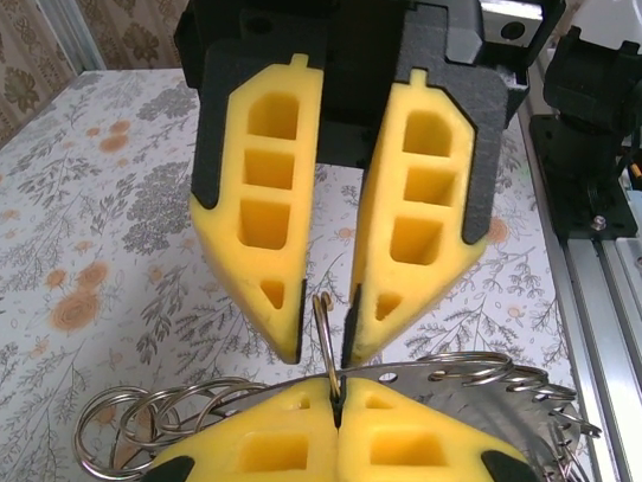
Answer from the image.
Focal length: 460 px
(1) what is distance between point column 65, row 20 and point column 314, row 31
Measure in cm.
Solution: 86.7cm
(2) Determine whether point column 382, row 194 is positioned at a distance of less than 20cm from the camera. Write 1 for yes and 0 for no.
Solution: 1
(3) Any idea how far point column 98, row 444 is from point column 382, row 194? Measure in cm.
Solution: 34.4cm
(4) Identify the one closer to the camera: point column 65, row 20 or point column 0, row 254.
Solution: point column 0, row 254
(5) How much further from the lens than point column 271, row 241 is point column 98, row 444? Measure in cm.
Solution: 23.8cm
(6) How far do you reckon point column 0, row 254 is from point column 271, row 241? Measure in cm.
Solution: 52.0cm
